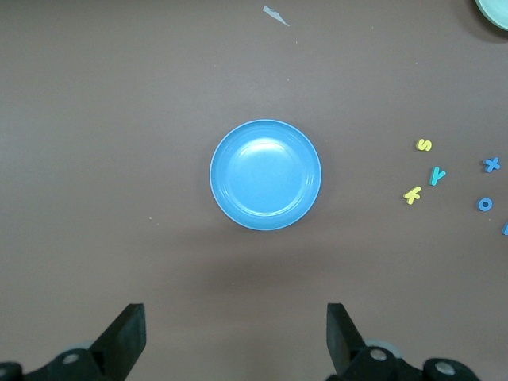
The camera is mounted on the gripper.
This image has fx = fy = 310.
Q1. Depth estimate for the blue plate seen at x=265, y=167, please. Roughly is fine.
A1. about 56 centimetres

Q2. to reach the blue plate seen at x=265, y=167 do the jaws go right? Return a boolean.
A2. true

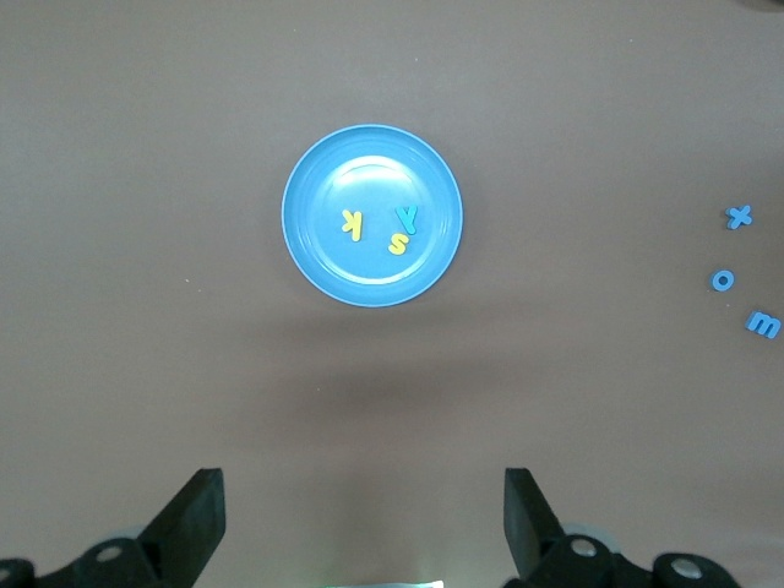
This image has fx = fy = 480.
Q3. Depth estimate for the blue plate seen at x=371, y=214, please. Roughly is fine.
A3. about 54 centimetres

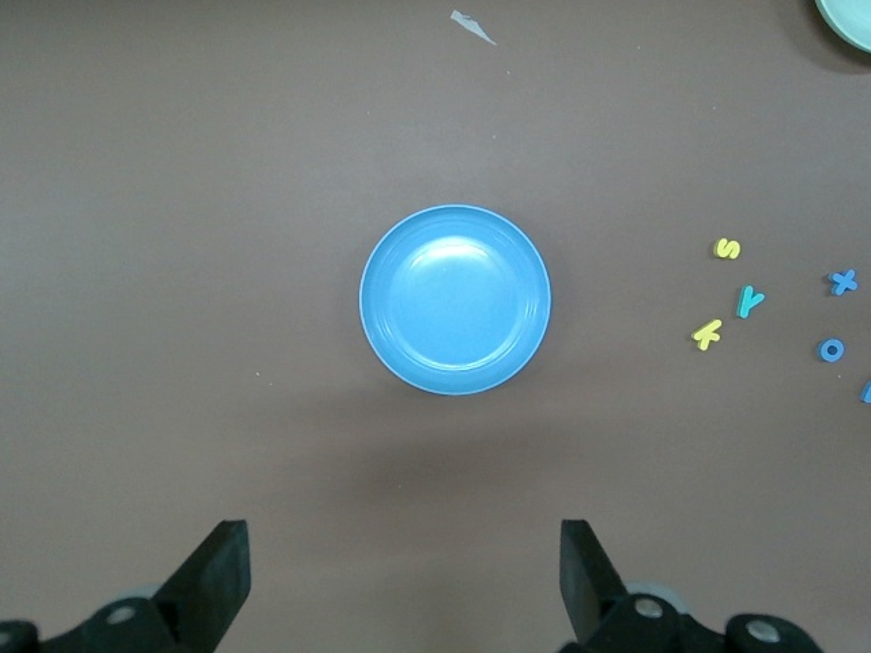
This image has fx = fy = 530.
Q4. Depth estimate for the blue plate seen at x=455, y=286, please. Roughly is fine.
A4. about 56 centimetres

